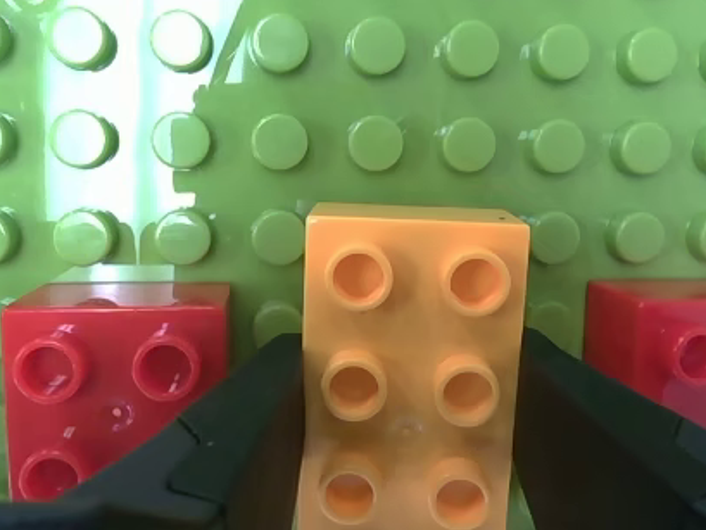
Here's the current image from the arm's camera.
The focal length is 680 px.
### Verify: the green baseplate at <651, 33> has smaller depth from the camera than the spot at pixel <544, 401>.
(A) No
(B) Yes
(A) No

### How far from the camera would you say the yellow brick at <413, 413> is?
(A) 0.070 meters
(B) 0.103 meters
(B) 0.103 meters

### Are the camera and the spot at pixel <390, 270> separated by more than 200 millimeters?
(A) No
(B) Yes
(A) No

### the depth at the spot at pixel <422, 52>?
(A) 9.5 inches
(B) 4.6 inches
(B) 4.6 inches

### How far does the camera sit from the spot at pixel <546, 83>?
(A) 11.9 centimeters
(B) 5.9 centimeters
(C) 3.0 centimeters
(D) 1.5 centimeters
(A) 11.9 centimeters

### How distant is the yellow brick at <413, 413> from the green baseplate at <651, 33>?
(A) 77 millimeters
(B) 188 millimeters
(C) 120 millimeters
(A) 77 millimeters

